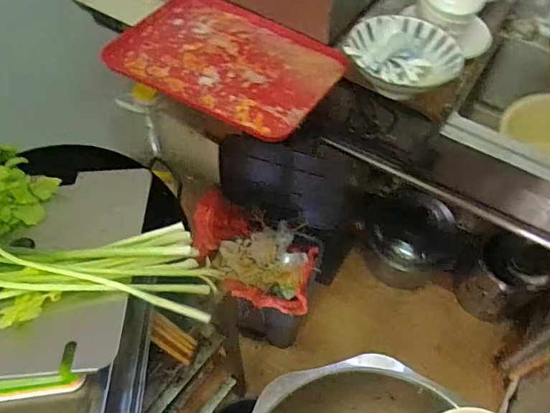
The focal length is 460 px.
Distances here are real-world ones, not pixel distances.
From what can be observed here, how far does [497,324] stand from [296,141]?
853 millimetres

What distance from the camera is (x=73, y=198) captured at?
67.6 centimetres

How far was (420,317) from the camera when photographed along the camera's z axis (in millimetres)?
1450

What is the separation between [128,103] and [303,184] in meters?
0.555

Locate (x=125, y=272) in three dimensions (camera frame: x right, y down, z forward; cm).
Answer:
(-17.7, 8.0, 55.0)

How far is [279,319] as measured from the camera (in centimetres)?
121.2

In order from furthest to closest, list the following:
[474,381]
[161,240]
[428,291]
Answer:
[428,291] > [474,381] > [161,240]

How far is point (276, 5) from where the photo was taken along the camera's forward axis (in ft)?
2.991

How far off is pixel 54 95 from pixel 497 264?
130.8 cm

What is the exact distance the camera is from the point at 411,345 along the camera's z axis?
142.2 centimetres

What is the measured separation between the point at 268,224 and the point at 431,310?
66.9 centimetres

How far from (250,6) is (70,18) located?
48.7 centimetres

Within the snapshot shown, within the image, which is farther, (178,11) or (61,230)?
(178,11)

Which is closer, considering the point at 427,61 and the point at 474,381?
the point at 427,61

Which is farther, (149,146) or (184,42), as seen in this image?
(149,146)

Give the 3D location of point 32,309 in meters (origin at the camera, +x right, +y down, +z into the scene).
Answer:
(-0.276, 0.119, 0.530)

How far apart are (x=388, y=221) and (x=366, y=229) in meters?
0.082

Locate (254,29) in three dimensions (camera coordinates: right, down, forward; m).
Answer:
(-0.037, -0.335, 0.904)

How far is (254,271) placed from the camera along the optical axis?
111.2 cm

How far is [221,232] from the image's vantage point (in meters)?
1.177

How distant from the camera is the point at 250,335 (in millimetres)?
1208

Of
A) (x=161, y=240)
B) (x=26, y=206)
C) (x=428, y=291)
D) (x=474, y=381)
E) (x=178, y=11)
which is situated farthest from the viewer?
(x=428, y=291)

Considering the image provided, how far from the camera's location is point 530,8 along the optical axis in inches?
40.54
